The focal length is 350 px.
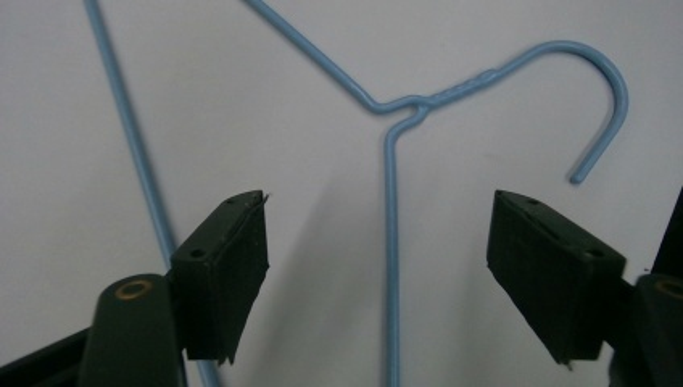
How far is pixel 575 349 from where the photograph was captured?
7.1 centimetres

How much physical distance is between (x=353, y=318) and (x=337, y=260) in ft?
0.07

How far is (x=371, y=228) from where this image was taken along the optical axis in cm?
13.7

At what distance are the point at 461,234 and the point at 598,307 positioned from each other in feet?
0.23

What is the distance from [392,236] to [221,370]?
82 mm

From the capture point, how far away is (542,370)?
0.416 ft

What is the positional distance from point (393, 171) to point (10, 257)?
0.16 metres

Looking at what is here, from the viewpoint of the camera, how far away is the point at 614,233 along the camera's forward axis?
0.13 m

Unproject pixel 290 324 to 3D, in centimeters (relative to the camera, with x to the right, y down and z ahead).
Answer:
(-1.9, 5.0, 13.2)

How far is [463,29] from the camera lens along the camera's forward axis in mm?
150

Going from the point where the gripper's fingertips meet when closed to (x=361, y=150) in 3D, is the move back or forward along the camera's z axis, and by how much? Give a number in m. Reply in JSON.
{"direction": "forward", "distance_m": 0.029}

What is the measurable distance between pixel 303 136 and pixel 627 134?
13.1 cm

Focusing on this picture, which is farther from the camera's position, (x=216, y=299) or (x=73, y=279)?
(x=73, y=279)

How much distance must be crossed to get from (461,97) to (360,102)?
42 millimetres

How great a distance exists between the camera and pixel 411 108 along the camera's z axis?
5.71 inches

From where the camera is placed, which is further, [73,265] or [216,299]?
[73,265]

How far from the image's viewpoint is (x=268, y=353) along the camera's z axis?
13.1 cm

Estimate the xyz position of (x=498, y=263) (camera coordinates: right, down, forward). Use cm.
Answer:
(4.2, 1.9, 9.4)

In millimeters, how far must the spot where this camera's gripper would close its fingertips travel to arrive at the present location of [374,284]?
34

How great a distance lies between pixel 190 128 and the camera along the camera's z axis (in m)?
0.15

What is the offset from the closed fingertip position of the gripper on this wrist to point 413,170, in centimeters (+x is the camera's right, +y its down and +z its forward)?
(1.9, -1.7, 2.7)

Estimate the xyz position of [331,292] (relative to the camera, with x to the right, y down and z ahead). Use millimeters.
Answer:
(-4, 38, 134)

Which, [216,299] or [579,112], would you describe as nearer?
[216,299]

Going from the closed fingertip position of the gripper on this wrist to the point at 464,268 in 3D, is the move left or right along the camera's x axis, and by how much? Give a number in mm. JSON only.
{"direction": "right", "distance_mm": 38}

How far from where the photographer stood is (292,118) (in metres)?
0.15
